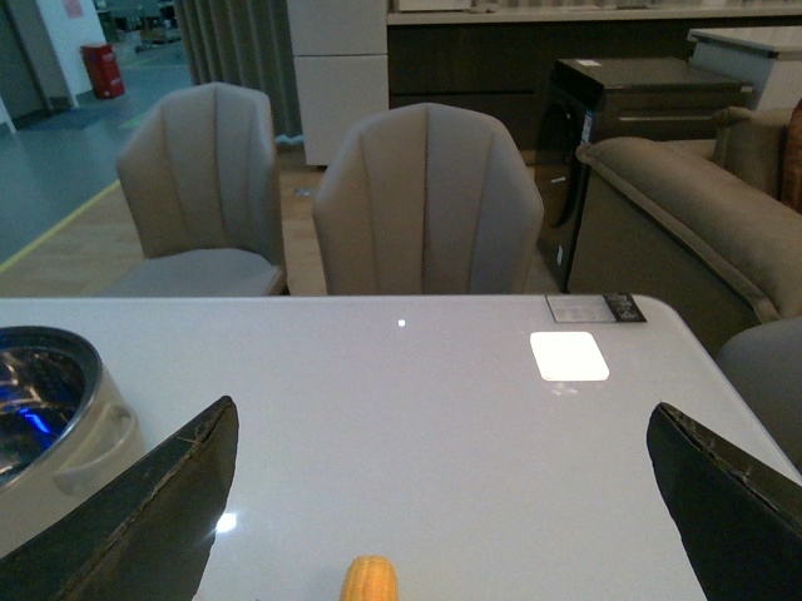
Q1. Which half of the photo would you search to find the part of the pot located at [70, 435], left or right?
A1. left

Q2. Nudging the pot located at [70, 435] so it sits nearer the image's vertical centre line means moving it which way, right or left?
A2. right

